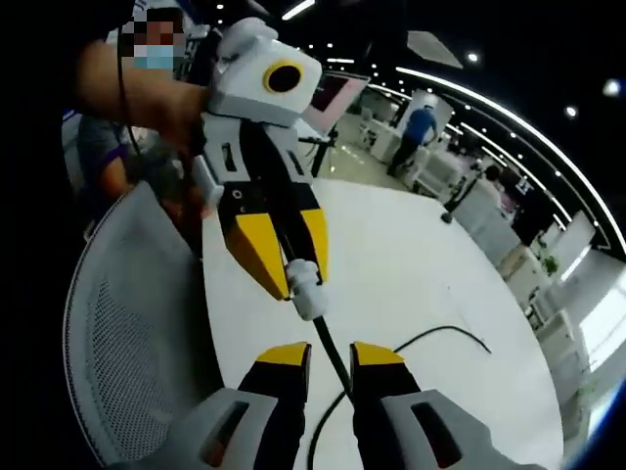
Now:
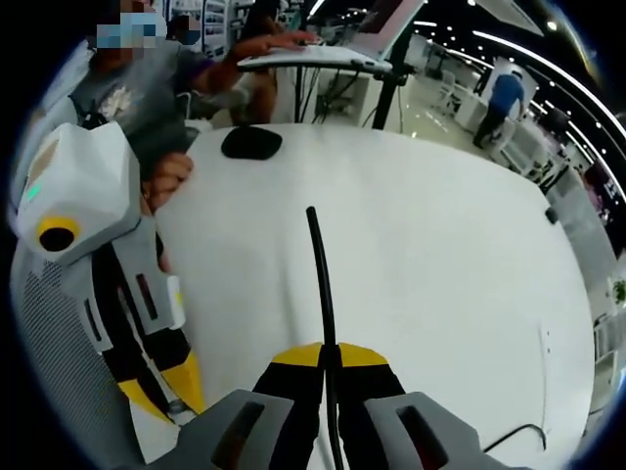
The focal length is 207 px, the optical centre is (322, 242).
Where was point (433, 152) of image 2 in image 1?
[351, 189]
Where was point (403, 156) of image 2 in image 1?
[333, 193]
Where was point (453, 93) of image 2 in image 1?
[370, 129]
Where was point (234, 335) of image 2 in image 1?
hidden
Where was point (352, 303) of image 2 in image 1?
hidden
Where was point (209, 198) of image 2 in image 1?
hidden
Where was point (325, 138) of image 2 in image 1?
hidden
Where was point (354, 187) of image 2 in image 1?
hidden
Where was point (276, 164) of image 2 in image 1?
hidden
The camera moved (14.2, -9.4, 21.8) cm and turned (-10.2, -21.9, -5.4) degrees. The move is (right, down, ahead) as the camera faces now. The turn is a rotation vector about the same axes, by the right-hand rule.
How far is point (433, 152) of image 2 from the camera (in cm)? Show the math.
Match in image 1: (351, 189)
Lens distortion: too large to triangulate
Depth: about 37.7 cm
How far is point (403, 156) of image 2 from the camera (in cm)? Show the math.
Match in image 1: (333, 193)
Lens distortion: too large to triangulate
Depth: about 34.0 cm
